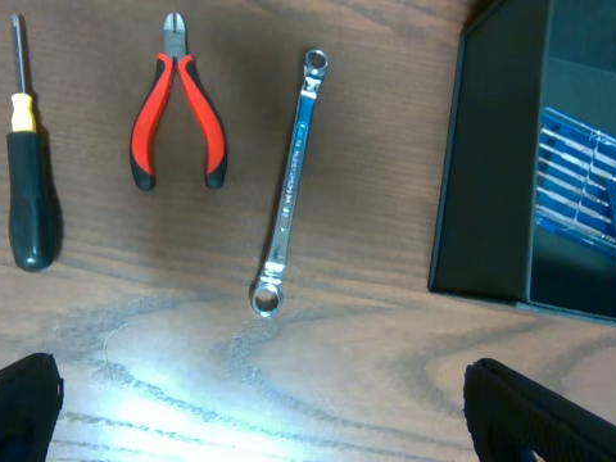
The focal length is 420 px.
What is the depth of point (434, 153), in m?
0.27
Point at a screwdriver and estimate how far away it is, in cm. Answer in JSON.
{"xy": [32, 217], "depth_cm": 21.9}
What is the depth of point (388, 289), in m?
0.26
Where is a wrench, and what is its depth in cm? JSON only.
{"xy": [268, 295], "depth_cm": 24.9}
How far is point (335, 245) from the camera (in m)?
0.26
